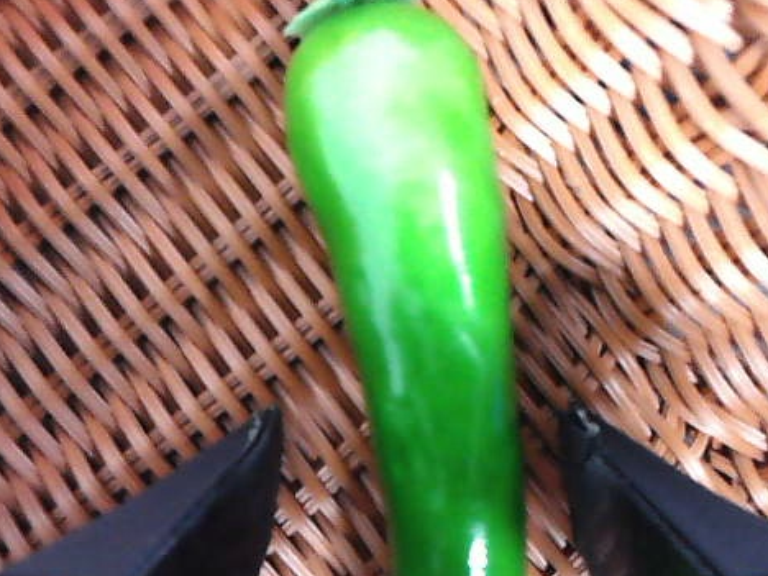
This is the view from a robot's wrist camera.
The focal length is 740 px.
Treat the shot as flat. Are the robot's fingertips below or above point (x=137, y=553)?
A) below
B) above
B) above
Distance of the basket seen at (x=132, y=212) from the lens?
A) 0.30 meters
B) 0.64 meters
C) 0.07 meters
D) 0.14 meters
D) 0.14 meters
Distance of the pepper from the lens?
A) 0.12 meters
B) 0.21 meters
A) 0.12 meters
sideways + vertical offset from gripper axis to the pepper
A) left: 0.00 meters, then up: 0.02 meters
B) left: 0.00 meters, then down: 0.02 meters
A) left: 0.00 meters, then up: 0.02 meters
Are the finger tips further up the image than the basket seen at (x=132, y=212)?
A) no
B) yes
A) no
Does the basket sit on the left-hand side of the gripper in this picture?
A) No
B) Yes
B) Yes
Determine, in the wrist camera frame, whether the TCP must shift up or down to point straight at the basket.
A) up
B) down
A) up
